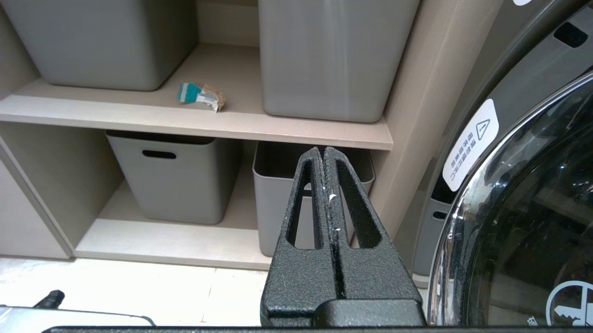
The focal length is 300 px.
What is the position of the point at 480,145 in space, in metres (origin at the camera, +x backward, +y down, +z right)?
(-0.296, -0.023, 0.185)

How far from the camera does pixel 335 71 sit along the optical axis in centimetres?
54.3

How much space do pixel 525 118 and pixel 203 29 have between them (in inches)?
32.92

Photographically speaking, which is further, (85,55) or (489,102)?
(85,55)

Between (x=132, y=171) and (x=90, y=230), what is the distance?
0.252m

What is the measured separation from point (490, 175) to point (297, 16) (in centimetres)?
37.4

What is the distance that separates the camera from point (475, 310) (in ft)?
1.006

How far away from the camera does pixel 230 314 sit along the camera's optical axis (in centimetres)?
73.9

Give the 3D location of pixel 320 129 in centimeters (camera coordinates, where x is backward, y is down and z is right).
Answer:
(-59.1, -7.8, 4.7)

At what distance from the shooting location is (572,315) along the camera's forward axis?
0.205m

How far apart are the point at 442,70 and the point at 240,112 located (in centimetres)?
37.6

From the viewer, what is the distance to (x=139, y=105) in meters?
0.597

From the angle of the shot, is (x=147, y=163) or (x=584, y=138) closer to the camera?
(x=584, y=138)

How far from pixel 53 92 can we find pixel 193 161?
31.0 cm

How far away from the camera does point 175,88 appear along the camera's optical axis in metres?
0.661

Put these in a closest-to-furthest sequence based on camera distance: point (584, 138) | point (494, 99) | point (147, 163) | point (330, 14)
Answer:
point (584, 138) → point (494, 99) → point (330, 14) → point (147, 163)

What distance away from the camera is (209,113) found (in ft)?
1.966

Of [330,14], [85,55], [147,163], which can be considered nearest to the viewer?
[330,14]

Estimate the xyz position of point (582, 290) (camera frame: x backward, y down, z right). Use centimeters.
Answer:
(-20.2, 8.4, 19.7)

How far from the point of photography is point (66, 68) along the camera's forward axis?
1.945 feet

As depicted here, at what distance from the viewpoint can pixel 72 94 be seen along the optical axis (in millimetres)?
601

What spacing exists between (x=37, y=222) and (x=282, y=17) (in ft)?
2.392

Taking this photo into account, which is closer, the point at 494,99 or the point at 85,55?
the point at 494,99
